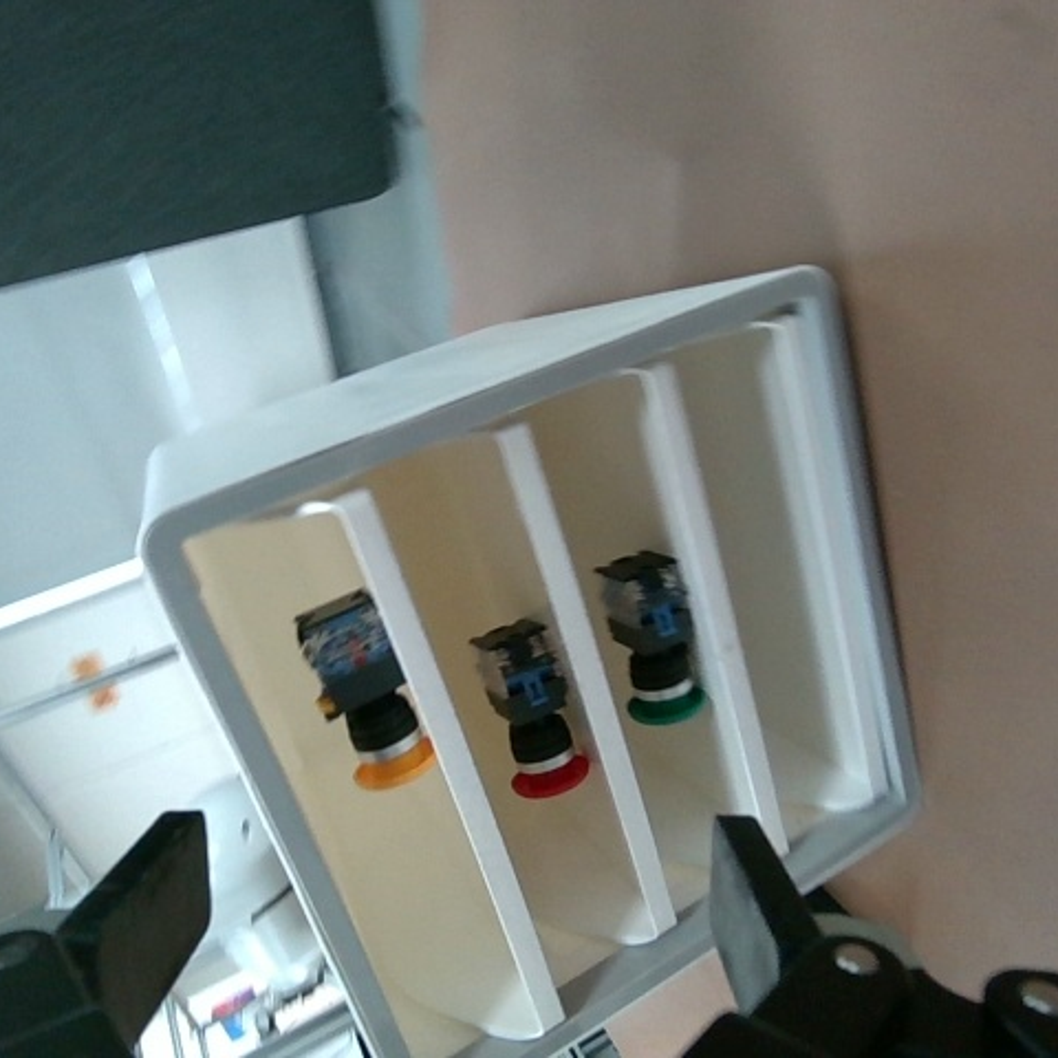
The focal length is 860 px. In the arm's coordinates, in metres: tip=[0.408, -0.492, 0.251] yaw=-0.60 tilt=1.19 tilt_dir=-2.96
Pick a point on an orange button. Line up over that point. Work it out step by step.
Orange button: at (366, 702)
Where the gripper would land: right of the picture
Error right in the picture ~ -0.133 m
Error up in the picture ~ -0.132 m
Picture right, in the arm's axes = (cos(yaw), sin(yaw)) = (cos(-0.60), sin(-0.60)) = (0.825, -0.565)
Picture up, in the arm's axes = (-sin(yaw), cos(yaw)) = (0.565, 0.825)
Move = error right * picture right + error up * picture up = -0.133 * (0.825, -0.565) + (-0.132) * (0.565, 0.825) = (-0.184, -0.034) m
New position = tip + move = (0.408, -0.492) + (-0.184, -0.034) = (0.224, -0.526) m
Distance to move = sqrt((-0.184)**2 + (-0.034)**2) = 0.187 m
Lined up already (within 0.02 m)? 0.187 >= 0.02, so no
